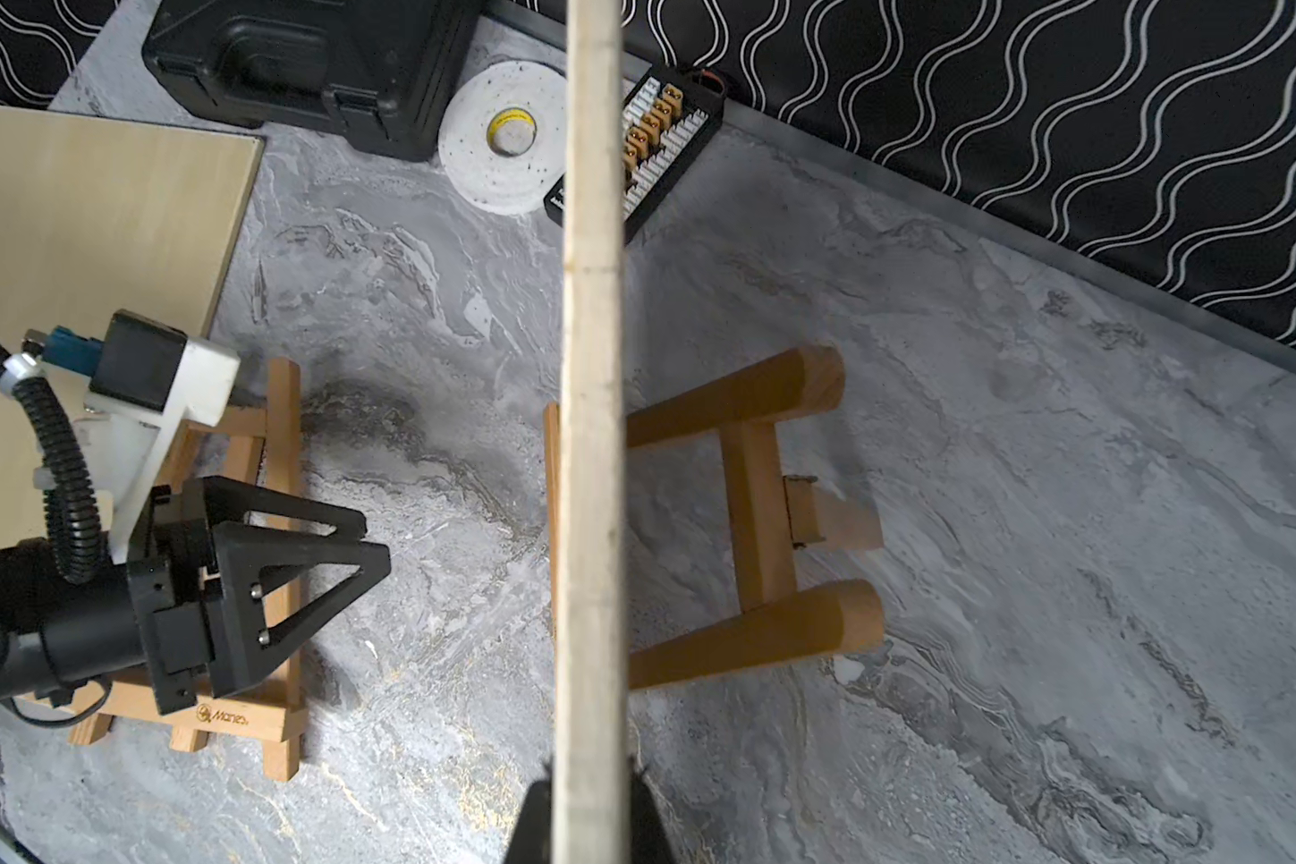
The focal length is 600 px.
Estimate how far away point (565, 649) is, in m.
0.073
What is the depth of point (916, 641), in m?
0.401
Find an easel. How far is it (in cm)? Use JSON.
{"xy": [266, 715], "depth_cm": 37.9}
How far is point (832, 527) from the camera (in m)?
0.419
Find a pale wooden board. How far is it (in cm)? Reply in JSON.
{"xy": [82, 218], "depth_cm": 51.0}
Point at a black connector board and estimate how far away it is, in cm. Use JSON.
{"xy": [672, 111], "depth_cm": 46.3}
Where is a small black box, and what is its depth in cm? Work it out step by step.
Location: (309, 39)
Edge pixels: (161, 3), (462, 59)
Span in pixels = sqrt((462 - 161)**2 + (59 - 3)**2) = 306 px
Real span ~ 23.2 cm
Depth = focal length * real span / span in pixels = 600 * 23.2 / 306 = 45.5 cm
